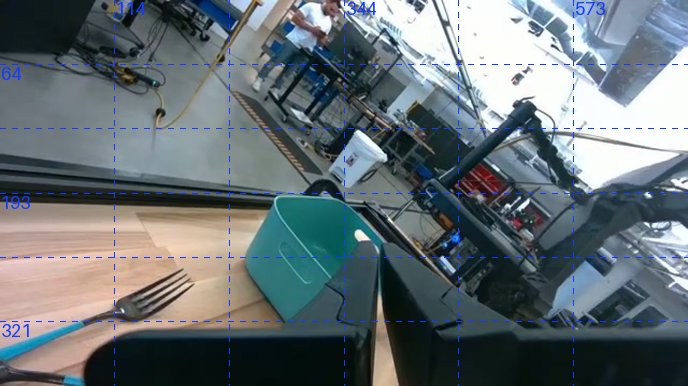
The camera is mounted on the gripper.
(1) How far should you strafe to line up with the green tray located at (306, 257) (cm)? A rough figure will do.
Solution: left: 5 cm
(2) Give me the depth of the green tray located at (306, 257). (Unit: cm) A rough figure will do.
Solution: 32 cm
